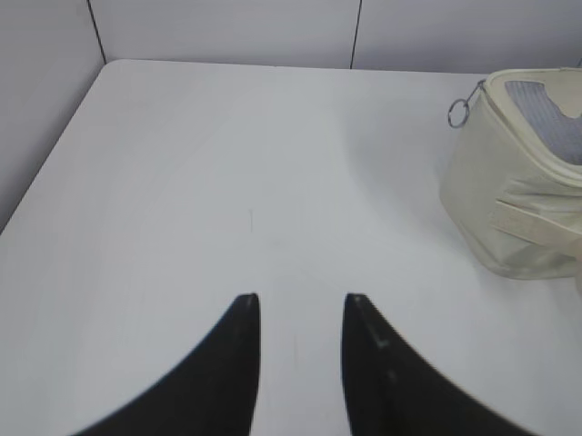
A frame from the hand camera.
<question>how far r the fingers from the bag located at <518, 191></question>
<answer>About 31 cm.</answer>
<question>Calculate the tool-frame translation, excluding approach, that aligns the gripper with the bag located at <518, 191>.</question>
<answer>Right 18 cm and down 5 cm.</answer>
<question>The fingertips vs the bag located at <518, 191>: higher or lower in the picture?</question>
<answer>Lower.</answer>
